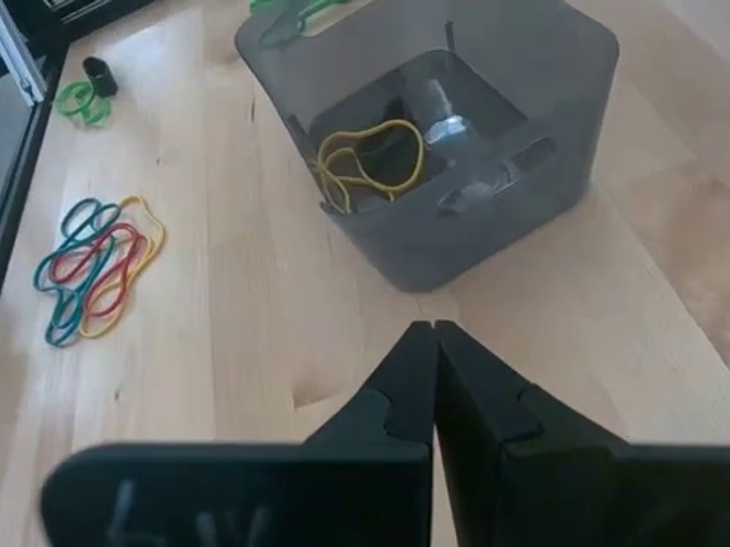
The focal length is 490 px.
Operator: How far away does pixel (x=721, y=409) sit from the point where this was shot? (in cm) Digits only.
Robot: 18.6
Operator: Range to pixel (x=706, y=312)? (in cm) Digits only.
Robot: 20.6
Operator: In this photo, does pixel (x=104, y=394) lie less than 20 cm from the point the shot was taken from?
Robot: No.
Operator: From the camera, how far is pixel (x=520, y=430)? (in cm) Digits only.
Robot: 6.1
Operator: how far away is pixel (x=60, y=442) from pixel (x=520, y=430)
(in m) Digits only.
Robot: 0.312
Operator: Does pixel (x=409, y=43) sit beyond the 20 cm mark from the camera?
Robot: Yes.
